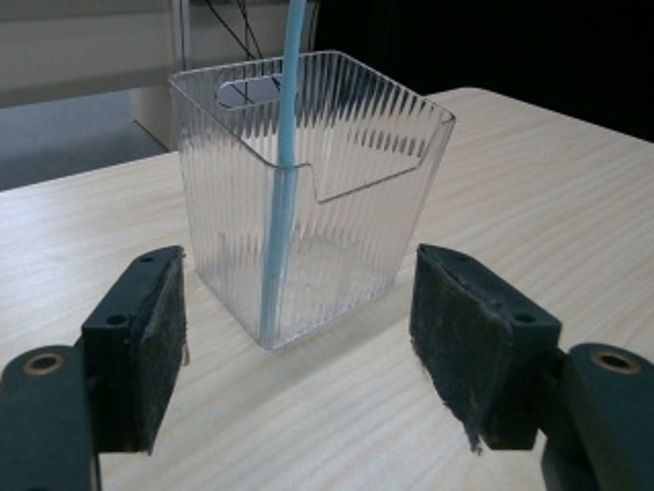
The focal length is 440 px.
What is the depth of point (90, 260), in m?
0.262
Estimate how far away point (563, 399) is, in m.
0.063
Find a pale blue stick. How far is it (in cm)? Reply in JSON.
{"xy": [283, 174], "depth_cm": 15.6}
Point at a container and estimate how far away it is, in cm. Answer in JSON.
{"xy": [309, 193], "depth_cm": 16.8}
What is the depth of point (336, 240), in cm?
19.6
